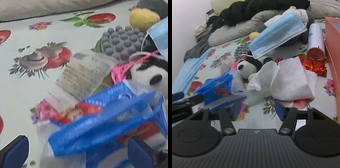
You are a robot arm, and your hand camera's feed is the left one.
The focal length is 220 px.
Going straight from the fruit-print bedsheet seen at (x=33, y=45) to point (x=150, y=54) covers 24.7 centimetres.
From point (x=65, y=43) to point (x=109, y=20) it is 12.5 centimetres.
Relative to the camera, the fruit-print bedsheet seen at (x=33, y=45) sits at a depth of 44.0 centimetres.
The image puts point (x=109, y=20) at a depth of 48.4 centimetres.
